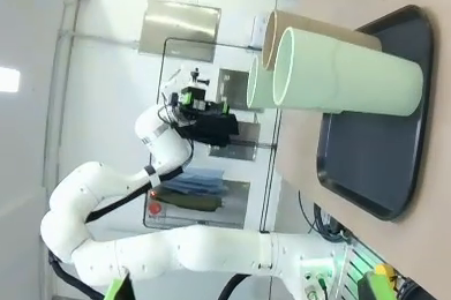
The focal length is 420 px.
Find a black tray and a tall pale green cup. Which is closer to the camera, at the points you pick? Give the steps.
Black tray: at (369, 154), depth ≈ 56.2 cm
Tall pale green cup: at (325, 73), depth ≈ 41.3 cm
Depths: 41.3 < 56.2
Closer: tall pale green cup
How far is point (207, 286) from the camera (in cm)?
438.4
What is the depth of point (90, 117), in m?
4.156
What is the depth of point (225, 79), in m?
4.310
